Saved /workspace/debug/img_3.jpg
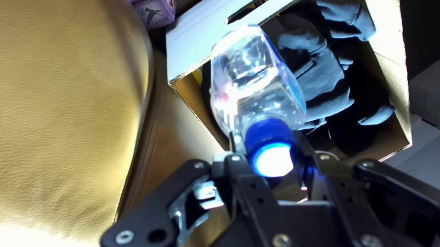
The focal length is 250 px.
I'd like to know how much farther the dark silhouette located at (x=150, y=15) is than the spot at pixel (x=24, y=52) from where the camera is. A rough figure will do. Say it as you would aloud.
Twenty-eight centimetres
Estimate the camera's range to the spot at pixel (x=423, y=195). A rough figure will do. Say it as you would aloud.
Ten centimetres
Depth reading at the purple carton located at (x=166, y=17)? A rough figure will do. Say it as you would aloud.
Forty-six centimetres
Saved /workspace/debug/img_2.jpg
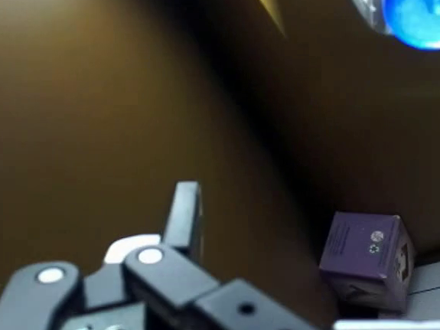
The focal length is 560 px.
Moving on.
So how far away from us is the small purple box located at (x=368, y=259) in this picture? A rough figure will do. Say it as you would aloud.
Forty-six centimetres
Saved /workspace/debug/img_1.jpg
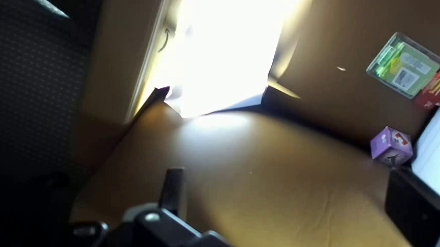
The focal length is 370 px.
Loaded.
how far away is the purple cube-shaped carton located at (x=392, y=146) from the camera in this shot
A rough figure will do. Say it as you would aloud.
Eighty-two centimetres
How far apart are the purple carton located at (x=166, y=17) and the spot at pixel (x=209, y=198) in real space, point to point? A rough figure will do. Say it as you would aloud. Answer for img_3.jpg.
Forty-three centimetres
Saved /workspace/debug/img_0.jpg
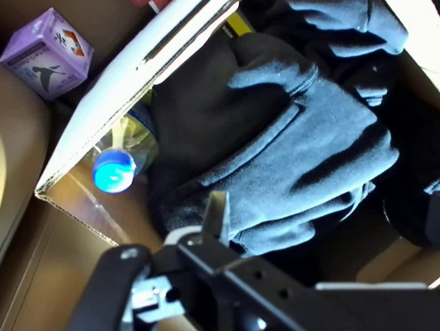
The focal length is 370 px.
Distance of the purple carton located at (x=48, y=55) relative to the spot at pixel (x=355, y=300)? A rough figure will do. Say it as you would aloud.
Forty-two centimetres
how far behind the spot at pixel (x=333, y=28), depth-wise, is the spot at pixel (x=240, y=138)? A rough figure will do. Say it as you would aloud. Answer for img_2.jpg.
Six centimetres
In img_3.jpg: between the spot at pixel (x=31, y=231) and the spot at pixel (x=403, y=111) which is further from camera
The spot at pixel (x=403, y=111)
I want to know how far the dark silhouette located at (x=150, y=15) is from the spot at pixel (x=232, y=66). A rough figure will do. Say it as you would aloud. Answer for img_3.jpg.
Thirty-four centimetres
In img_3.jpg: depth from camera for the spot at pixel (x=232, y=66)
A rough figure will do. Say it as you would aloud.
Nineteen centimetres
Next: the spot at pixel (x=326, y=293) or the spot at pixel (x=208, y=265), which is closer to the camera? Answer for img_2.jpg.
The spot at pixel (x=208, y=265)
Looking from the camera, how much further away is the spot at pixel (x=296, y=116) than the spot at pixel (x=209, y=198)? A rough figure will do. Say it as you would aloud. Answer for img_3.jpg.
Six centimetres
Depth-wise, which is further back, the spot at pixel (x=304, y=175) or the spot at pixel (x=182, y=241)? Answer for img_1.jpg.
The spot at pixel (x=304, y=175)
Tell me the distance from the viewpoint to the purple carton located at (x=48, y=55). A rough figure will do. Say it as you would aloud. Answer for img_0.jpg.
Forty-two centimetres
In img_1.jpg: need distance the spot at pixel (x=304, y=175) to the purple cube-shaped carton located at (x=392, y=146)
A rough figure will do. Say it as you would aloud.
Twenty-five centimetres
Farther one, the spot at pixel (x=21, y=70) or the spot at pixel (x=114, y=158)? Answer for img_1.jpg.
The spot at pixel (x=21, y=70)
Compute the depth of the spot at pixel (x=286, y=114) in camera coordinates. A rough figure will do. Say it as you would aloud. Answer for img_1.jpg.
Eighty-eight centimetres
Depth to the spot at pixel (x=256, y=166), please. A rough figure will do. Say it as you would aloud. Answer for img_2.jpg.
Forty-three centimetres
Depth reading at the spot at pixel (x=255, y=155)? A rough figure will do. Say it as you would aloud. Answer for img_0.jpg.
Thirty-two centimetres
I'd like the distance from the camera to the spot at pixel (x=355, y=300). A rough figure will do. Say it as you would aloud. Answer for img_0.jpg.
Nine centimetres
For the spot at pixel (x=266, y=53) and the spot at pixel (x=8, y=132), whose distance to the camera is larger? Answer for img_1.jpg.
The spot at pixel (x=8, y=132)
